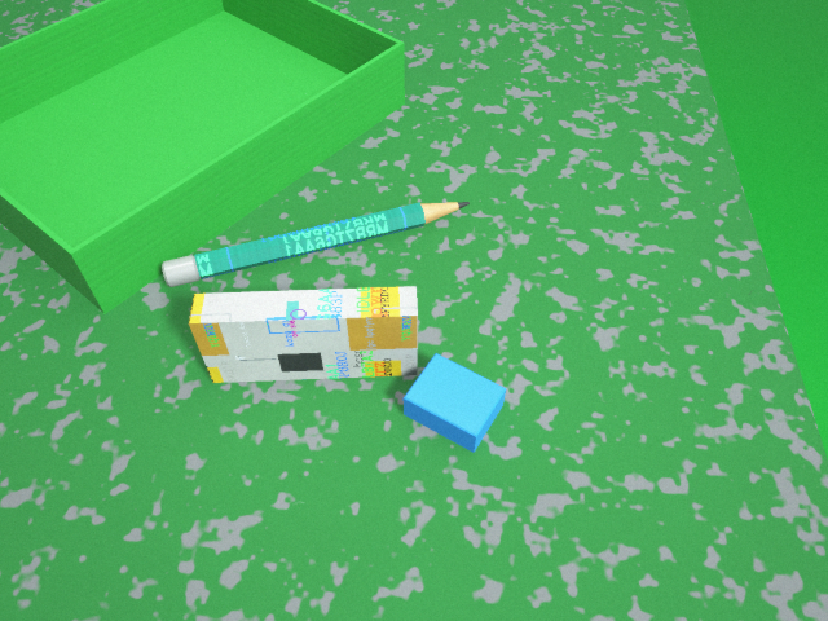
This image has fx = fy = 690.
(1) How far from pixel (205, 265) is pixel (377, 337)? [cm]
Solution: 8.7cm
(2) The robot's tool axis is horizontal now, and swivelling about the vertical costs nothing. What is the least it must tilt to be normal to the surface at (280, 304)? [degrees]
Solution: 90°
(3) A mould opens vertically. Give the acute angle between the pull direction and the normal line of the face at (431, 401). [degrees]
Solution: 1°
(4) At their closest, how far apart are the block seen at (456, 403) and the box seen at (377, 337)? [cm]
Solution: 0.4cm
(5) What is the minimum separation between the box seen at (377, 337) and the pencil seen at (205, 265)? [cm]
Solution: 3.7cm
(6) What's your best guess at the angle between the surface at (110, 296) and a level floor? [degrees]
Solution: 90°
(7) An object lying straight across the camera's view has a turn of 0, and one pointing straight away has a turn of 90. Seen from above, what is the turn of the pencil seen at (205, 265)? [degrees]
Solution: 19°
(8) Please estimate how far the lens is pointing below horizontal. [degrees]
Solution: 52°
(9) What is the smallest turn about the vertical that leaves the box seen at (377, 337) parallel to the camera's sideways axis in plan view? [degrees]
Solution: 3°
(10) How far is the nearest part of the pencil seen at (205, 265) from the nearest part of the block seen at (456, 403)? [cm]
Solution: 6.9cm
